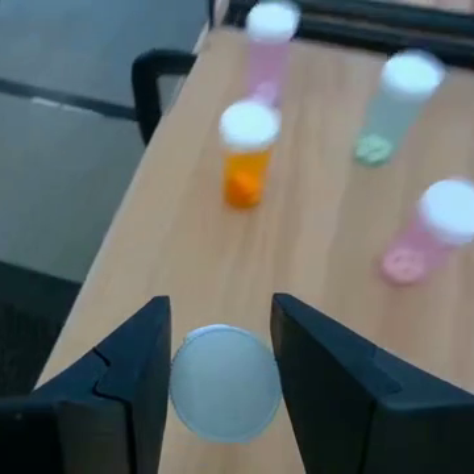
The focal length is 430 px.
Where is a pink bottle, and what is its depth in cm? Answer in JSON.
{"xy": [456, 208], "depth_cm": 17.3}
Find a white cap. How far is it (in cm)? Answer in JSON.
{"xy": [224, 370], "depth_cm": 9.9}
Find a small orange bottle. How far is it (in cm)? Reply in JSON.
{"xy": [248, 119], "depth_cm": 20.0}
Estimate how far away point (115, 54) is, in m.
1.691
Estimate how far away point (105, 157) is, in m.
1.459
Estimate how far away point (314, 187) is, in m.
0.253
